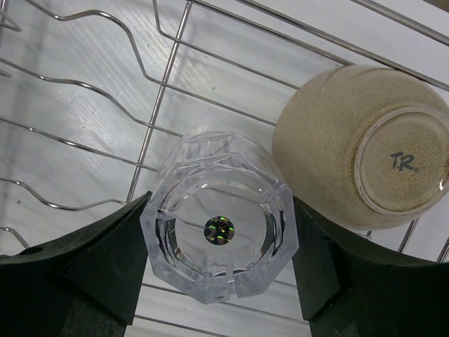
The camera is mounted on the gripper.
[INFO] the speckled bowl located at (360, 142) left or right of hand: right
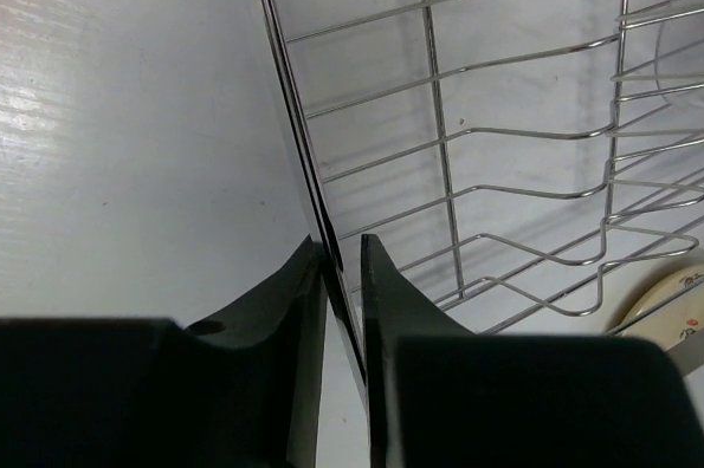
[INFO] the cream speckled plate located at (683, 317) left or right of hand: right
